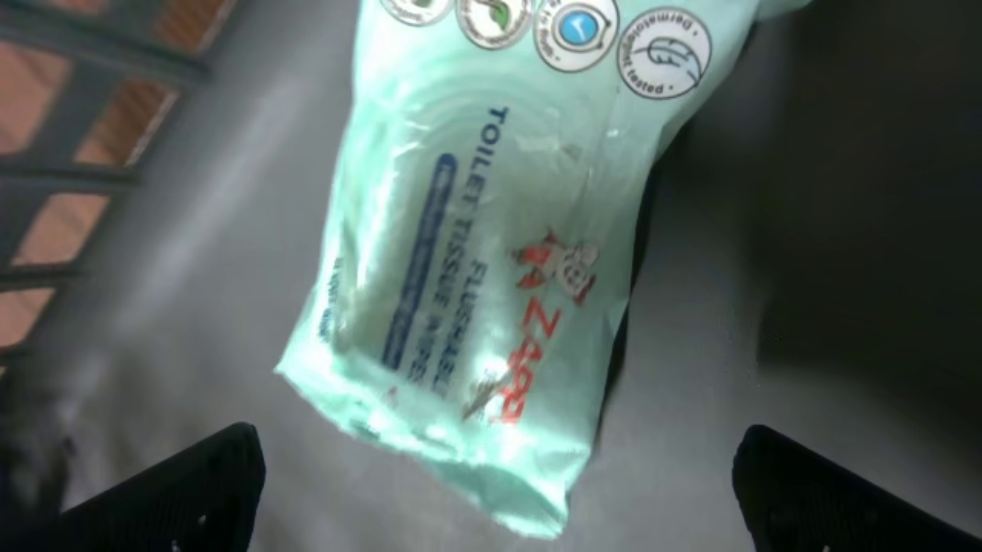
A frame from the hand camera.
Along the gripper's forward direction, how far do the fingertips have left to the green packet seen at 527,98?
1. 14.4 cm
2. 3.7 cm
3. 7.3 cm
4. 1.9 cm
4.
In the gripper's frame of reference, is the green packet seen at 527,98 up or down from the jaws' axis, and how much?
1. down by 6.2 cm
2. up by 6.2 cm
2.
